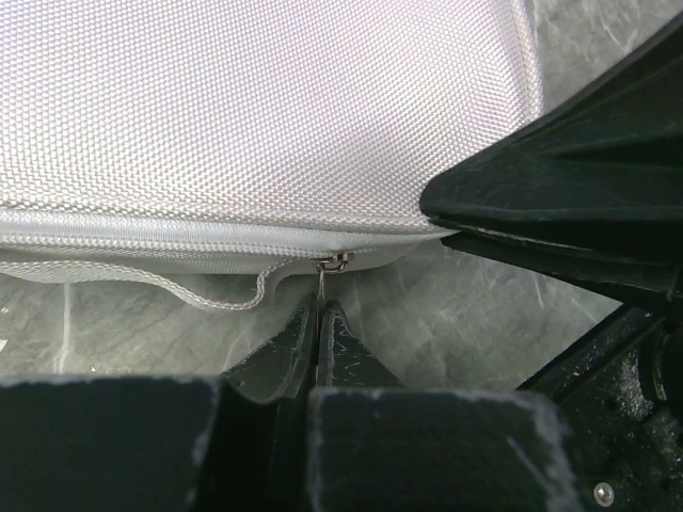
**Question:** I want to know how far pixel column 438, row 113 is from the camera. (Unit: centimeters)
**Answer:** Maybe 12.7 cm.

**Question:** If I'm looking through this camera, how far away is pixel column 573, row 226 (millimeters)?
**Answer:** Somewhere near 95 mm.

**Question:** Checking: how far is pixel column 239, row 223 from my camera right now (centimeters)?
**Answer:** The depth is 11.0 cm.

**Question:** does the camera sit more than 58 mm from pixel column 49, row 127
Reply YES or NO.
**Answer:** YES

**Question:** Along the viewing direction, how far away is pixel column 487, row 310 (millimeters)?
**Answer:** Maybe 212 mm.

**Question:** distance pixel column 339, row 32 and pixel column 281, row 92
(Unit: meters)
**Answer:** Estimated: 0.030 m.

